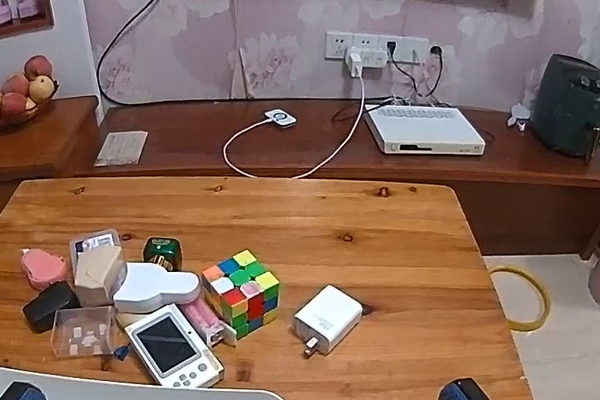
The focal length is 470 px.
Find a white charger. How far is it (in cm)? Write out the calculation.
Position in the image: (328, 314)
Edges: (303, 341), (349, 296)
Size in pixels = √((349 - 303)² + (341 - 296)²) = 64 px
Physical size ≈ 6.3 cm
Distance from the camera = focal length × physical size / size in pixels = 470 × 6.3 / 64 = 46.3 cm
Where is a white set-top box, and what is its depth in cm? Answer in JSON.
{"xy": [427, 132], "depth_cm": 122.3}
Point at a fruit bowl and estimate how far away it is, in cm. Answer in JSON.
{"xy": [14, 101], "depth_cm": 111.3}
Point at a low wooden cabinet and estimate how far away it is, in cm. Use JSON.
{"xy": [313, 154], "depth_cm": 121.6}
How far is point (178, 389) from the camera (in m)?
0.316
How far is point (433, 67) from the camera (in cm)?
135.3
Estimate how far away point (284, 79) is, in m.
1.420
